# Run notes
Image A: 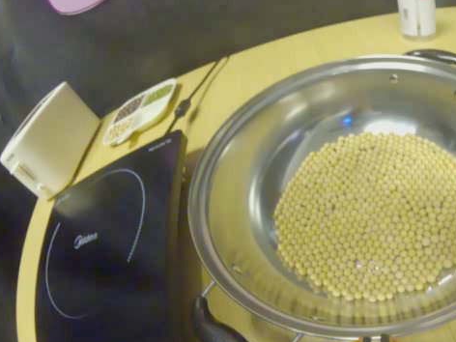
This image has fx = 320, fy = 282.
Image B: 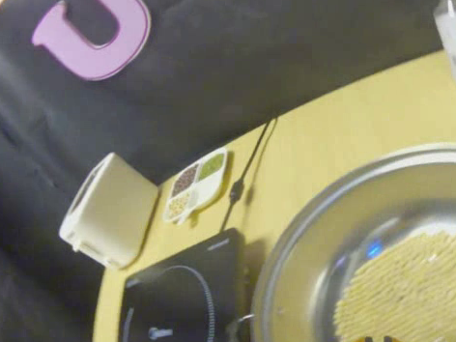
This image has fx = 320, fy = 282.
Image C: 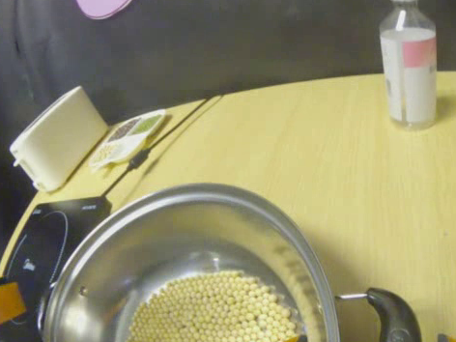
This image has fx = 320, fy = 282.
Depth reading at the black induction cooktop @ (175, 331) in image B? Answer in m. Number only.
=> 0.324
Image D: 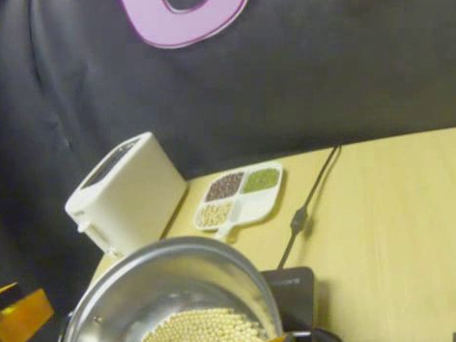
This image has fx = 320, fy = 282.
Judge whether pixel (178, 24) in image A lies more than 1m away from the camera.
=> No.
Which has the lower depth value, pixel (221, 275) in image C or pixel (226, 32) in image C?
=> pixel (221, 275) in image C
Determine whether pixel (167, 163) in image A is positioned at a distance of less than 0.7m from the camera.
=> Yes.
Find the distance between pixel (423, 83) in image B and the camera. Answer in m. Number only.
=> 0.415
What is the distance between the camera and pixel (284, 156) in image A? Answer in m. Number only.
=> 0.298
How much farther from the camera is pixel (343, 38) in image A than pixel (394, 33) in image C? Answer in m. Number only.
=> 0.251
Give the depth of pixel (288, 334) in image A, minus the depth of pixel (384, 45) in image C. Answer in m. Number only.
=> -0.063
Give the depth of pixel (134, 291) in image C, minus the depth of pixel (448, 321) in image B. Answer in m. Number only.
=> 0.127
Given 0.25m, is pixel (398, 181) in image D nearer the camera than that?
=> No.
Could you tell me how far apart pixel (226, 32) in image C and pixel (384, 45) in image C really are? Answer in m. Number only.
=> 0.320
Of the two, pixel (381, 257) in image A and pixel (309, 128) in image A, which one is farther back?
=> pixel (309, 128) in image A
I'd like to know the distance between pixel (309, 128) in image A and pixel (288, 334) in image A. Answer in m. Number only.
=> 0.215
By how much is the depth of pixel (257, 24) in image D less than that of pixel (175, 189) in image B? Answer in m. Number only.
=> 0.192
